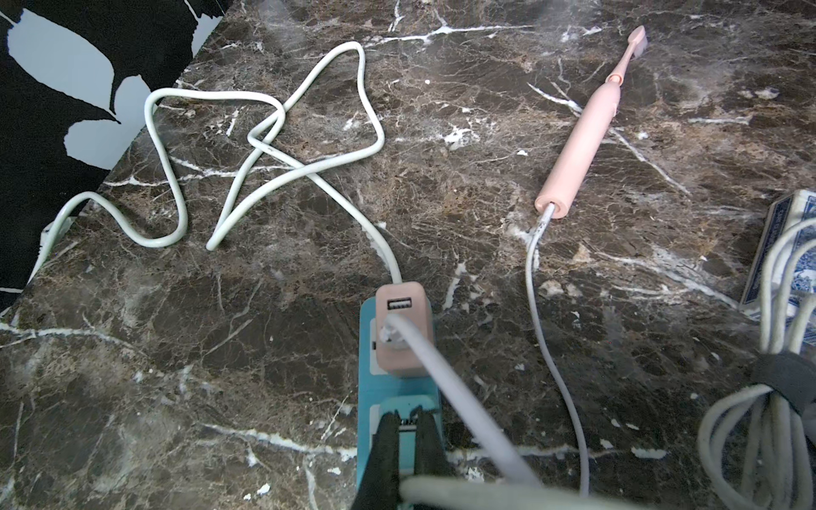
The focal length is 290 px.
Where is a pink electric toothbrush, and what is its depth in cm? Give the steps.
Position in the image: (583, 145)
Endpoints: (581, 114), (609, 128)
Span in pixels = √((609 - 581)² + (128 - 114)²) = 31 px
Actual span ≈ 2.5 cm
Depth = focal length · actual span / span in pixels = 290 · 2.5 / 31 = 23.4 cm
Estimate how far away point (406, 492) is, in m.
0.066
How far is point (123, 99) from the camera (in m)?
0.387
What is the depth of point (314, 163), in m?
0.278
